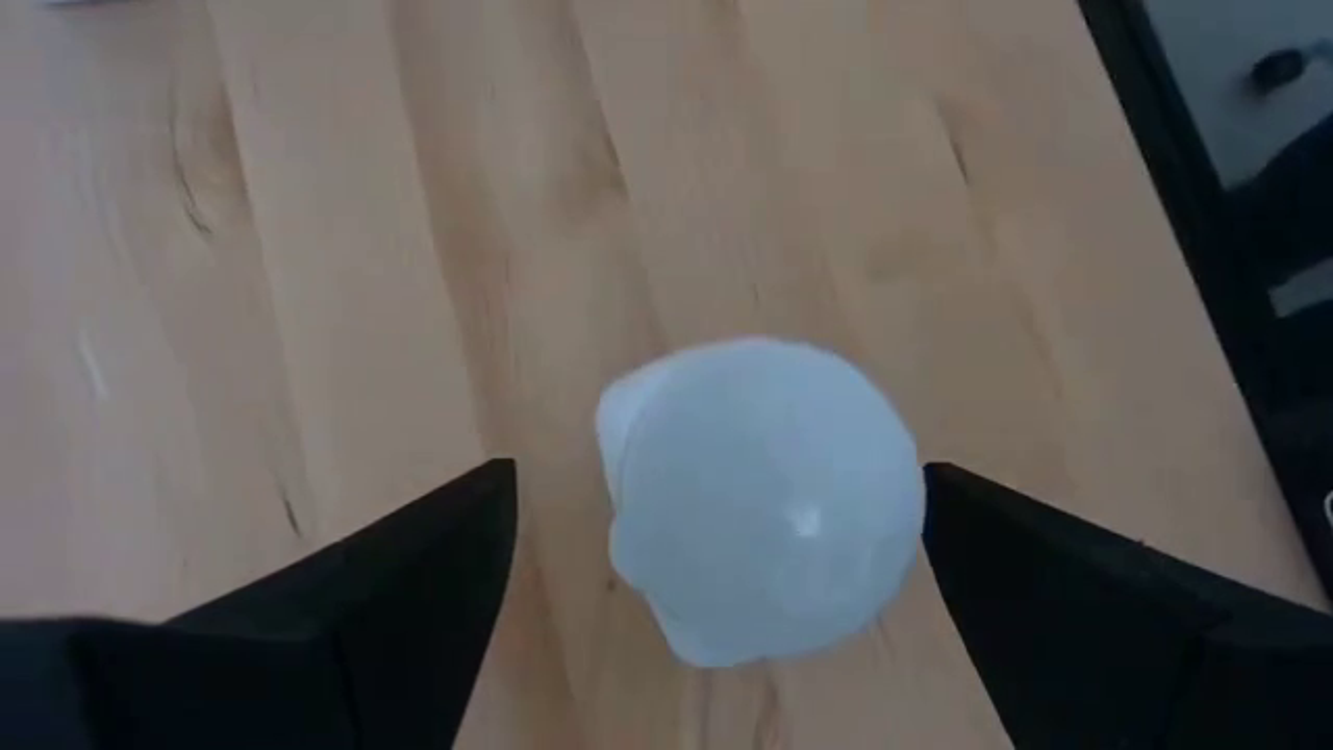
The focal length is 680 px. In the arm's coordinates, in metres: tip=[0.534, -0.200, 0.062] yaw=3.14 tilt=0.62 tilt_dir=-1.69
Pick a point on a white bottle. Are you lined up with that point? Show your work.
White bottle: pixel (761, 496)
Going straight down, the gripper lands at: (733, 499)
Offset right in the image ≈ 0.000 m
Offset up in the image ≈ -0.003 m
Image right, in the arm's axes = (cos(yaw), sin(yaw)) = (cos(3.14), sin(3.14)) = (-1.000, 0.002)
Image up, in the arm's axes = (-sin(yaw), cos(yaw)) = (-0.002, -1.000)
Move = offset right * image right + offset up * image up = 0.000 * (-1.000, 0.002) + (-0.003) * (-0.002, -1.000) = (0.000, 0.003) m
New position = tip + move = (0.534, -0.200) + (0.000, 0.003) = (0.534, -0.197) m
Length of the move = sqrt(0.000^2 + 0.003^2) = 0.003 m
Lined up (within 0.02 m)? 0.003 < 0.02, so yes
